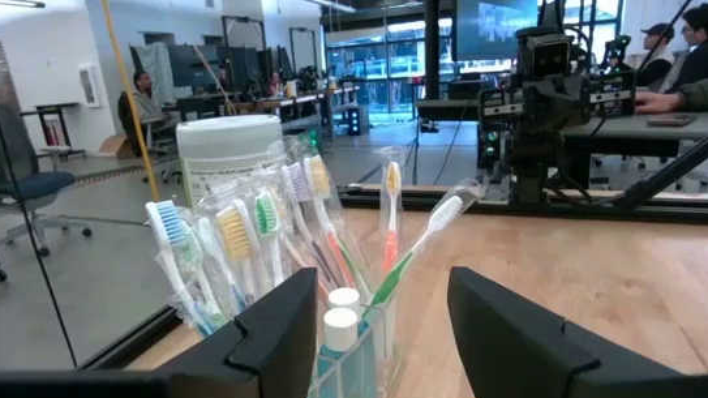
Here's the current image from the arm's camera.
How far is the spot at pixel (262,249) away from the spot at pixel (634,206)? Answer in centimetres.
about 63.7 centimetres

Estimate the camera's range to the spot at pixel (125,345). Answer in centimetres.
about 39.2 centimetres

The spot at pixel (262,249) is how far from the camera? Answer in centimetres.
about 28.0 centimetres

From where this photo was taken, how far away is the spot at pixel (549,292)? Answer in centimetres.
about 47.3 centimetres

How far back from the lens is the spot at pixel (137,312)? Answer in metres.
about 2.137 metres

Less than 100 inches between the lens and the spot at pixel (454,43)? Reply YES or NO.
YES

